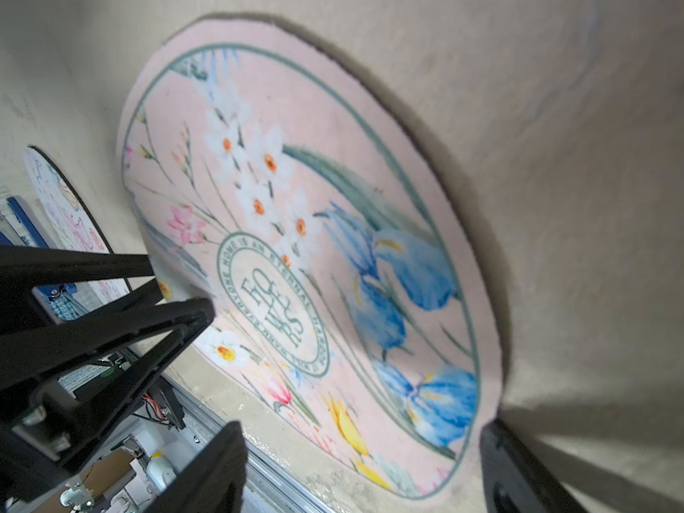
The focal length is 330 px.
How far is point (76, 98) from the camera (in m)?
0.15
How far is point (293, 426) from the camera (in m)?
0.18
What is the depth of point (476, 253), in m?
0.07
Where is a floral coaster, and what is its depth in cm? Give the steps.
Location: (297, 217)
Edges: (181, 32), (446, 485)
Size in pixels = √((446 - 181)² + (485 - 32)²) = 525 px
Physical size ≈ 16.1 cm
Distance from the camera = focal length × physical size / size in pixels = 330 × 16.1 / 525 = 10.1 cm
